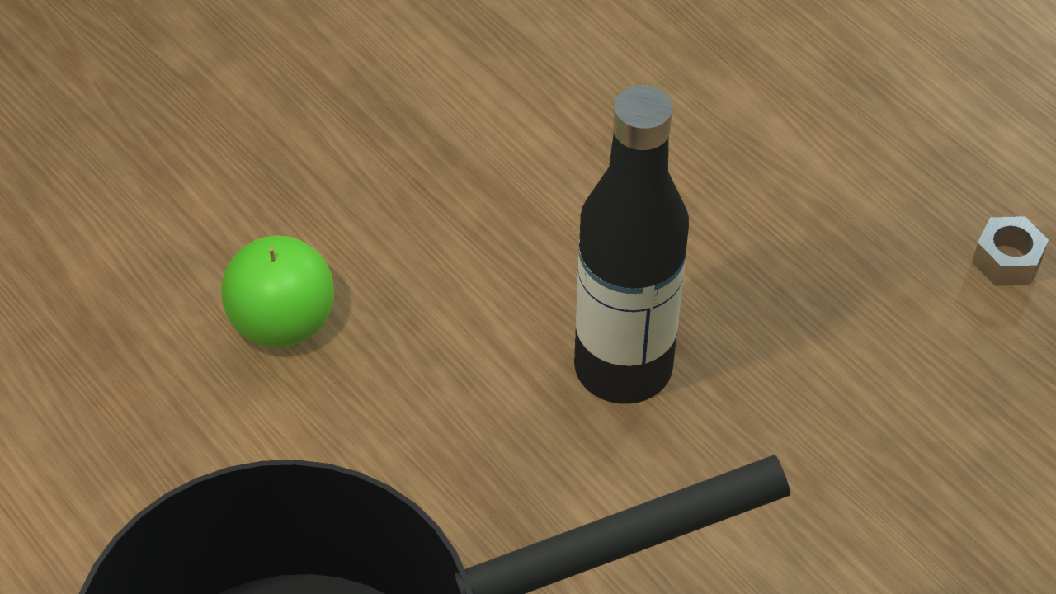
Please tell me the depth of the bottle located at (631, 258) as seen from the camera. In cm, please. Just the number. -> 110.4
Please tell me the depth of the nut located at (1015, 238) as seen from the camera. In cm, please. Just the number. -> 128.1
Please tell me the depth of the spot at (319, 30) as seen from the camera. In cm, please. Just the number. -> 139.7
